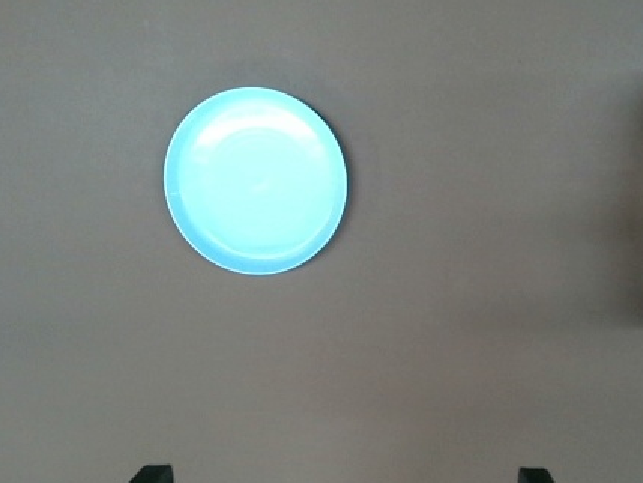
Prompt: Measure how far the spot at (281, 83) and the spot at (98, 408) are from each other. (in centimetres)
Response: 41.6

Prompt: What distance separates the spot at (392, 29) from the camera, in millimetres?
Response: 570

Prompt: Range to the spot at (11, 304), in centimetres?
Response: 67.4

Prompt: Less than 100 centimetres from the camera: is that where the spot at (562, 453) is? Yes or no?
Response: yes

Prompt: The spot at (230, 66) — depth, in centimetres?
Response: 59.9

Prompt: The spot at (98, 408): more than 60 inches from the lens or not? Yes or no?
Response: no

